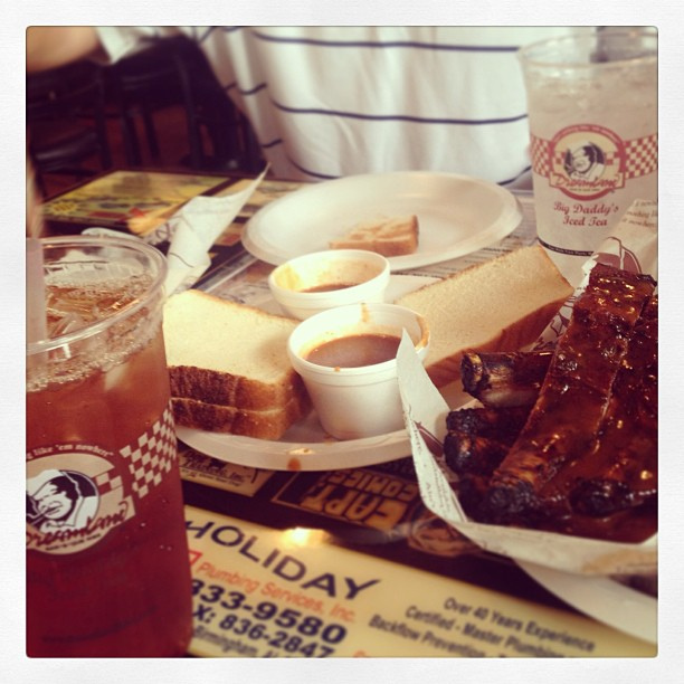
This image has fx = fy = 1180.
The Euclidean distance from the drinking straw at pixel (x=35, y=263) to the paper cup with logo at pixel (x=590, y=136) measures 318 mm.
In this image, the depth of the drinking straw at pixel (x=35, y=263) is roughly 434 mm.
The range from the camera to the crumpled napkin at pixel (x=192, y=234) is 756 mm.
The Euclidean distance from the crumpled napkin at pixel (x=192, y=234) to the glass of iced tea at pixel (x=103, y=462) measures 345 mm.
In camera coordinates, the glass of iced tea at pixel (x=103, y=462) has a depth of 430 mm.
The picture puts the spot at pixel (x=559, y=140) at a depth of 630 mm.
